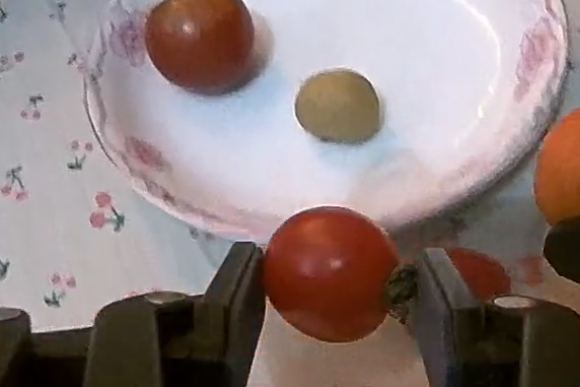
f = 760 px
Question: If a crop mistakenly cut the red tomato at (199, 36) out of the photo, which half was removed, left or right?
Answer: left

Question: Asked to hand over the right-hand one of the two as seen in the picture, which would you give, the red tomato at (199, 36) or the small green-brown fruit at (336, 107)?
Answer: the small green-brown fruit

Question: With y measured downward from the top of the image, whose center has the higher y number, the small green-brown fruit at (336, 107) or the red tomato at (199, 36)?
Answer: the small green-brown fruit

